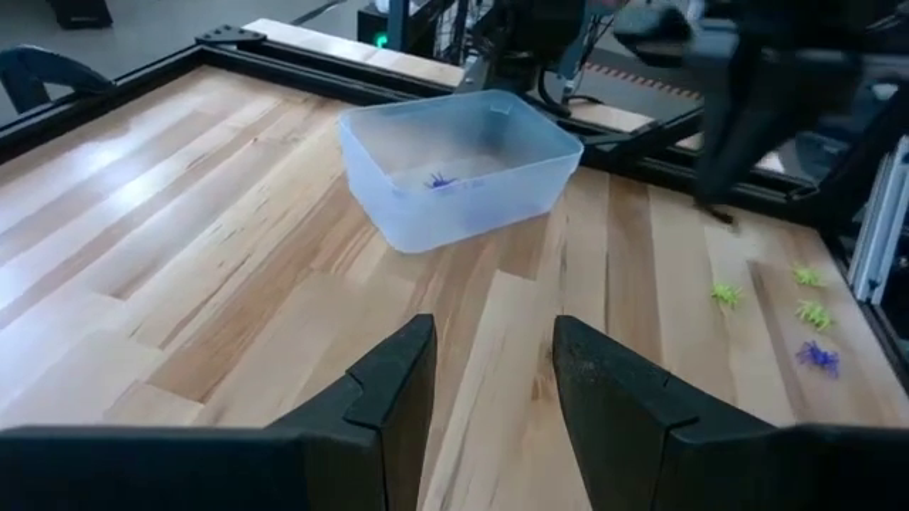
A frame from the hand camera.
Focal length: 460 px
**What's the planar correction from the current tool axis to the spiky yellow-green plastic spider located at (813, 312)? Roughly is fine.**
Right 29 cm and down 12 cm.

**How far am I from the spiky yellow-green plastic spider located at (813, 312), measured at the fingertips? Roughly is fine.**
41 cm.

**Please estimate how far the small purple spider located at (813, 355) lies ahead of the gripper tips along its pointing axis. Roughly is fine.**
21 cm.

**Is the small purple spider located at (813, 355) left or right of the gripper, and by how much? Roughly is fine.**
Right 26 cm.

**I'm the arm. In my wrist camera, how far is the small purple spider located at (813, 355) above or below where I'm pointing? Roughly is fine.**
Down 13 cm.

